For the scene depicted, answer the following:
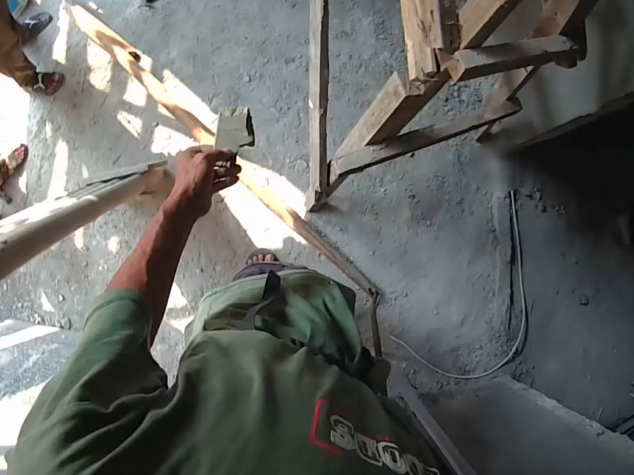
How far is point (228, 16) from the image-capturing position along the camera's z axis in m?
1.38

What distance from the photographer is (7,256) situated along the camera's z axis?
0.45m

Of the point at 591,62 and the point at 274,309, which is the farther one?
the point at 591,62

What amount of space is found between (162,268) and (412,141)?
68.4 cm

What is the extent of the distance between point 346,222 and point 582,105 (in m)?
0.94

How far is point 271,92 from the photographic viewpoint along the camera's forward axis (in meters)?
1.39

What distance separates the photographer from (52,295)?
127.0 cm

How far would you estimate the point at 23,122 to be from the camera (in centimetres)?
127.7

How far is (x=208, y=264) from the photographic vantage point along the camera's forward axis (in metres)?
1.36

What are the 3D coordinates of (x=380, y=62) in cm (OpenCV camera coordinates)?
(27.4, -72.7, 143.7)

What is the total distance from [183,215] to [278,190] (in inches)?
35.39

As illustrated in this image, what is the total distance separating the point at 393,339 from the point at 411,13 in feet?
3.88

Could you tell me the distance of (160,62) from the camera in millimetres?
1361

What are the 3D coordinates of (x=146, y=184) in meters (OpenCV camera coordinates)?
(-0.531, -0.161, 1.084)

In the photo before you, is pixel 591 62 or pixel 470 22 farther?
pixel 591 62

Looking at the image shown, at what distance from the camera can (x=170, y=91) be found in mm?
1342

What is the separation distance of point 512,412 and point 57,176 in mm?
1979

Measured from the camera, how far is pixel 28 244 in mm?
487

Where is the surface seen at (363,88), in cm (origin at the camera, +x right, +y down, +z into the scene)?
(19.4, -59.3, 142.0)

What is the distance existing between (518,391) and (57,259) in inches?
75.60
